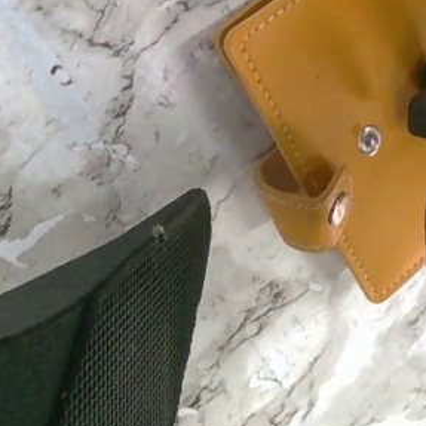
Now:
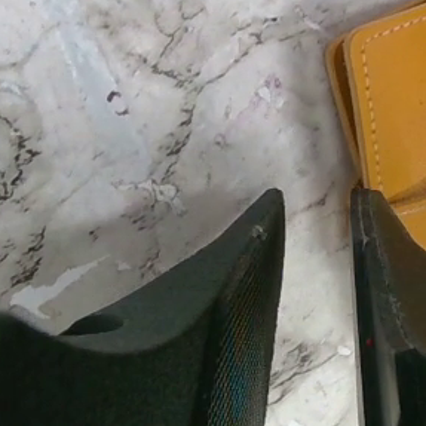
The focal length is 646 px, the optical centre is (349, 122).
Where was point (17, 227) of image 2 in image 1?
out of view
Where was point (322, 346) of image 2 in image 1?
[293, 283]
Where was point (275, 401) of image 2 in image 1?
[253, 335]
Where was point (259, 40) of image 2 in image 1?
[186, 8]
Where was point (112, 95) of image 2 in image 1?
[54, 69]
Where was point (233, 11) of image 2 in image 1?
out of view
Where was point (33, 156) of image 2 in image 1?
out of view
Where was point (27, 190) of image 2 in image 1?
out of view
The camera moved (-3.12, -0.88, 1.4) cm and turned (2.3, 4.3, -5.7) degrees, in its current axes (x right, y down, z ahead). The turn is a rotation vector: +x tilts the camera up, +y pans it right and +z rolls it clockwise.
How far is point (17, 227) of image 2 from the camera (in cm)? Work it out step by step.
Match in image 1: out of view, so can't triangulate
Estimated depth ≈ 13.0 cm
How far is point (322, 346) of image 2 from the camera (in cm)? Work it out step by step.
Match in image 1: (293, 283)
Lens distortion: small
Corrected for the turn = (293, 283) rotated by (-2.3, -4.3, 5.7) degrees = (226, 304)
Disparity in x = 226 - 322 = -96 px
Pixels from centre = 226 - 349 = -123 px
Depth = (focal length * move right - pixels from centre * move ahead) / disparity = (646 * (-3.12) - (-123) * 1.4) / (-96) = (-2015.52 - (-172.2)) / (-96) = -1843.32 / (-96) = 19.2 cm
